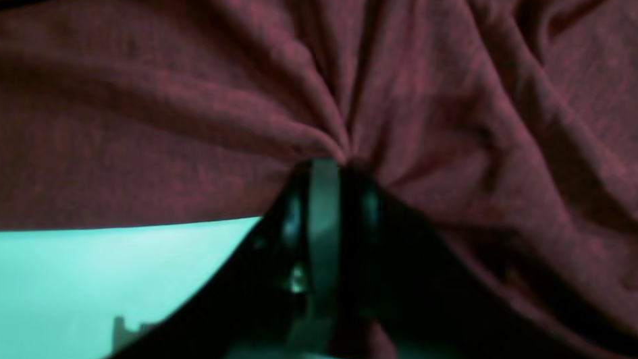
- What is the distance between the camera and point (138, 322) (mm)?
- 112 mm.
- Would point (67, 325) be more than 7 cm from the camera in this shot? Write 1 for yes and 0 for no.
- 1
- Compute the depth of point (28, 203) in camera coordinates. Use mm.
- Looks like 111 mm.
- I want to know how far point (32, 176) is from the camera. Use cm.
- It's about 11 cm away.
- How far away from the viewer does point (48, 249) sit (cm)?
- 11 cm or so.
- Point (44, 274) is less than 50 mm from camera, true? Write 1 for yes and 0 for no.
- 0
